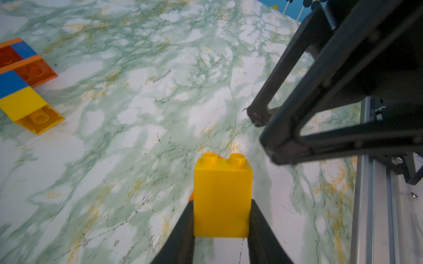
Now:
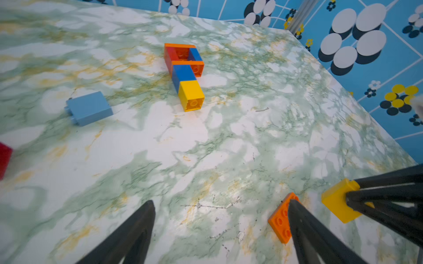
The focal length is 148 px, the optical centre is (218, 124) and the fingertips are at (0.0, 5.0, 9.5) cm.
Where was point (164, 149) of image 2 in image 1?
[11, 201]
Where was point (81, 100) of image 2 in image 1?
out of view
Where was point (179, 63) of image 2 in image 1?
out of view
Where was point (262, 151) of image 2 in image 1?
[170, 125]
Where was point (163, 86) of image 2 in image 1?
out of view
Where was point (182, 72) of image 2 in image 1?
[2, 85]
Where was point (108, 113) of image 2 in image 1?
out of view
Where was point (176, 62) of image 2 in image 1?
out of view
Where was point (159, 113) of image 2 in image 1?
out of view
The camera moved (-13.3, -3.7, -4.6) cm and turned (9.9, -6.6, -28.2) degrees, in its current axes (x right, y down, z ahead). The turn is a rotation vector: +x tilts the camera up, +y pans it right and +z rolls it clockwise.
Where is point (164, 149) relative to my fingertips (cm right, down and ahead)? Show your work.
In image 1: (11, 201)
Lens distortion: small
With the camera's turn undone = (11, 201) rotated by (-9.9, 6.6, 28.2) degrees = (32, 124)
Parallax in x = 32 - 164 = -132 px
Pixels from centre = 32 - 218 = -186 px
Depth = (focal length · move right - pixels from centre · move ahead) / parallax = (148 · (-13.3) - (-186) · (-4.6)) / (-132) = (-1968.4 - 855.6) / (-132) = -2824 / (-132) = 21.4 cm
Right of the camera ≈ -7.8 cm
Down from the camera ≈ 3.4 cm
Offset = (right, down, depth) - fingertips = (-7.8, 3.4, 21.4) - (0.0, 5.0, 9.5) = (-7.8, -1.6, 11.9) cm
Between the fingers? no
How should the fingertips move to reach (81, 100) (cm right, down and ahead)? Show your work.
In image 1: out of view, so can't triangulate
Depth ≈ 19.7 cm
Right of the camera ≈ -18.3 cm
Down from the camera ≈ -2.9 cm
Offset = (right, down, depth) - fingertips = (-18.3, -2.9, 19.7) - (0.0, 5.0, 9.5) = (-18.3, -7.9, 10.2) cm
Between the fingers? no
